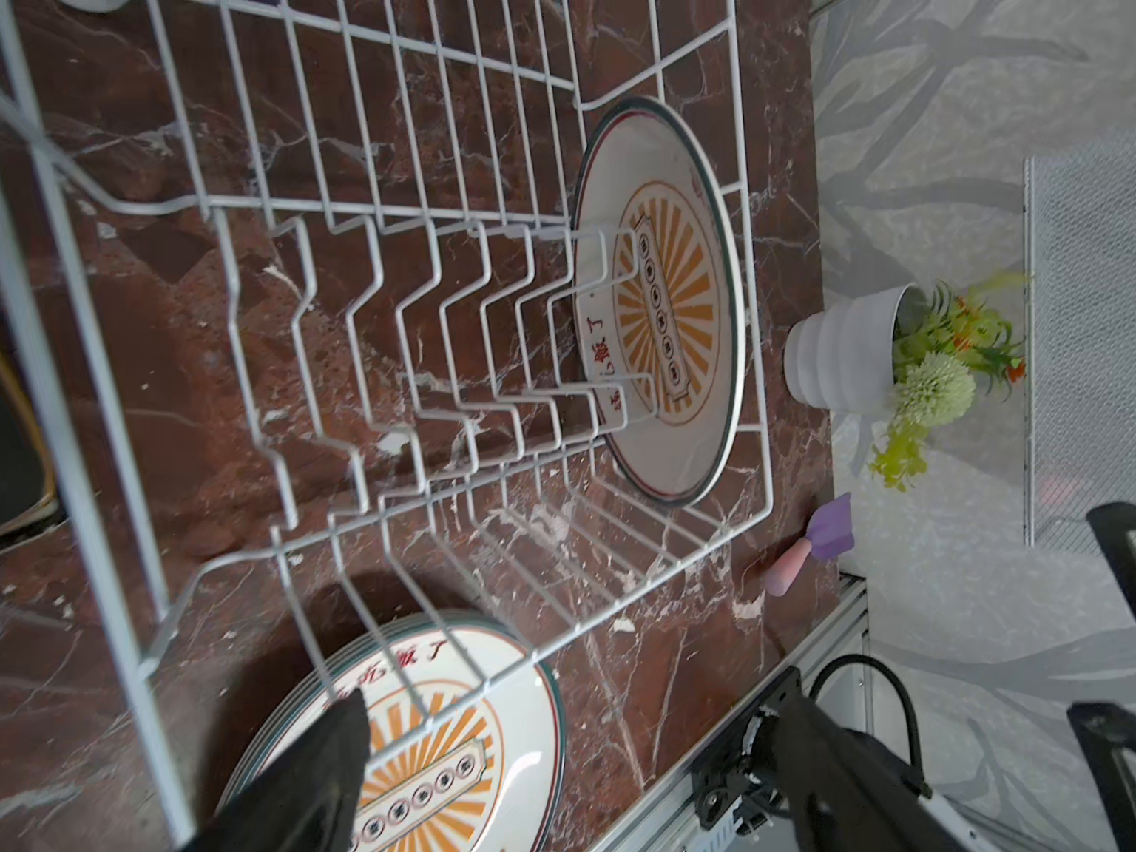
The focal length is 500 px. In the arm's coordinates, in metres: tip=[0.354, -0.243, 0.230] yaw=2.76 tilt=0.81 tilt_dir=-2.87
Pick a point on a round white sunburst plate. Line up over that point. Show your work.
Round white sunburst plate: pixel (453, 805)
Going straight down, the gripper lands at: (297, 546)
Offset right in the picture: about 0.084 m
Offset up in the picture: about -0.162 m
Picture right, in the arm's axes = (cos(yaw), sin(yaw)) = (cos(2.76), sin(2.76)) = (-0.928, 0.372)
Picture up, in the arm's axes = (-sin(yaw), cos(yaw)) = (-0.372, -0.928)
Move = offset right * picture right + offset up * picture up = 0.084 * (-0.928, 0.372) + (-0.162) * (-0.372, -0.928) = (-0.018, 0.182) m
Goal = tip + move = (0.354, -0.243) + (-0.018, 0.182) = (0.336, -0.061) m
Length of the move = sqrt((-0.018)^2 + 0.182^2) = 0.183 m
Lined up before the move (within 0.02 m)? 0.183 >= 0.02, so no
